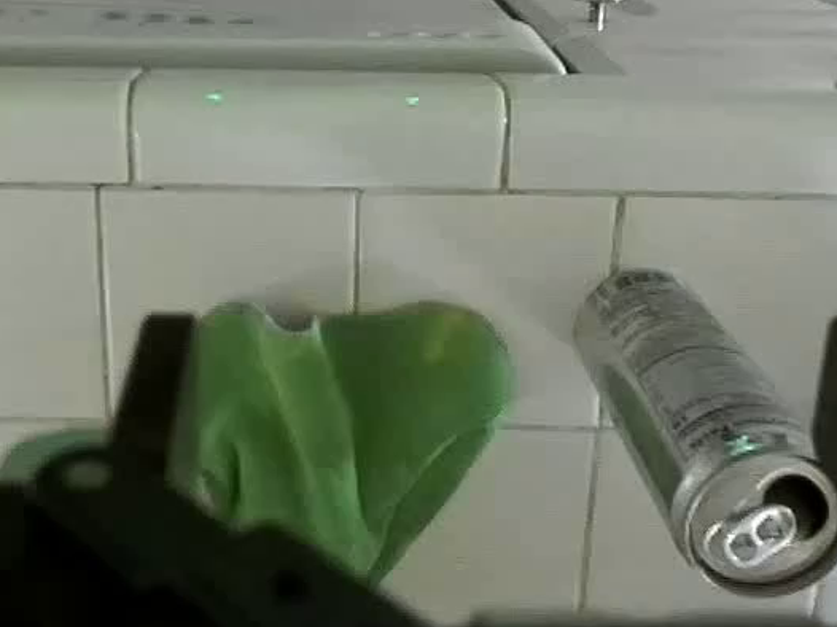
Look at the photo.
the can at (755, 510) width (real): 5.1 cm.
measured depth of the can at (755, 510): 36.2 cm.
